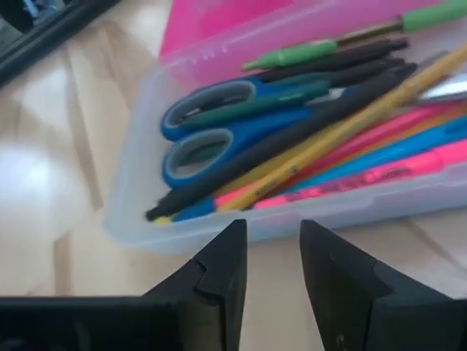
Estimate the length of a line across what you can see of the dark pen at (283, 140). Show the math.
Actual span ≈ 15.3 cm
Opposite edges: (146, 219), (414, 65)
Apparent span = √((414 - 146)² + (219 - 65)²) = 309 px
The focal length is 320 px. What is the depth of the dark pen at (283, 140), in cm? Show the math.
Depth = focal length × actual span / apparent span = 320 × 15.3 / 309 = 15.8 cm
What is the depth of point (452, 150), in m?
0.12
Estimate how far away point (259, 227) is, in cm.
14.0
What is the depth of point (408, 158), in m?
0.13
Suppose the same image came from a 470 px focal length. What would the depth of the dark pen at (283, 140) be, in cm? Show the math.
Depth = focal length × actual span / apparent span = 470 × 15.3 / 309 = 23.3 cm
